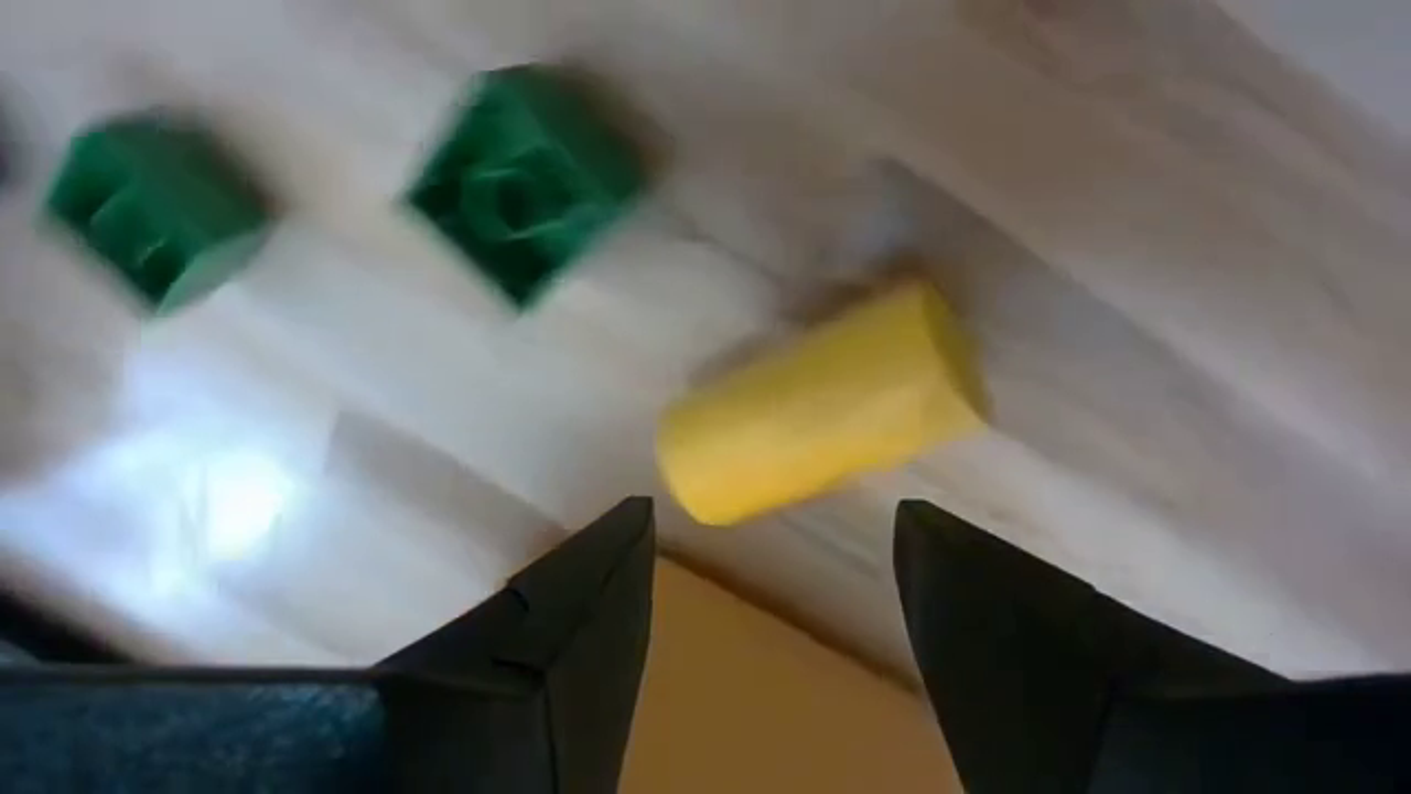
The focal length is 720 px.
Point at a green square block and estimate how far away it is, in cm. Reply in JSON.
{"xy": [532, 179], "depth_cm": 13.0}
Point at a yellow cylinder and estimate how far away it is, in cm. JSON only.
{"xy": [816, 417], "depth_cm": 13.2}
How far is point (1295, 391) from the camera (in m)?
0.135
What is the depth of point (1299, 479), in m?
0.143
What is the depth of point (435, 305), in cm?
17.4
